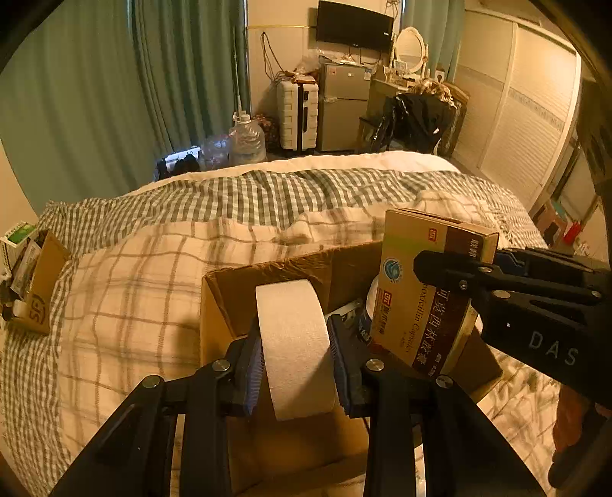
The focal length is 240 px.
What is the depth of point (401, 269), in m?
0.17
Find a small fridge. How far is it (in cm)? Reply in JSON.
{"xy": [345, 85], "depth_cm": 139.5}
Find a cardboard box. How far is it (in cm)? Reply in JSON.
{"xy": [294, 456], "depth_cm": 17.5}
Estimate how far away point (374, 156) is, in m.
0.62
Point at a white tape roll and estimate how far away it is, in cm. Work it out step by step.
Pixel: (292, 323)
Edge pixels: (263, 354), (329, 344)
Span in pixels = √((329 − 263)² + (354 − 344)²) = 67 px
Real span ≈ 2.7 cm
Distance from the camera = focal length × real span ÷ span in pixels = 240 × 2.7 ÷ 67 = 9.7 cm
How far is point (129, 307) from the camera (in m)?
0.22
